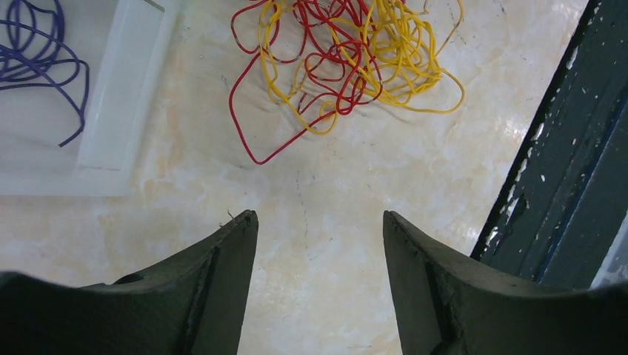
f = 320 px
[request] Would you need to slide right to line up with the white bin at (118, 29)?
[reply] No
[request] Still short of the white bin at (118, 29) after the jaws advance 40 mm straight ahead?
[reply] Yes
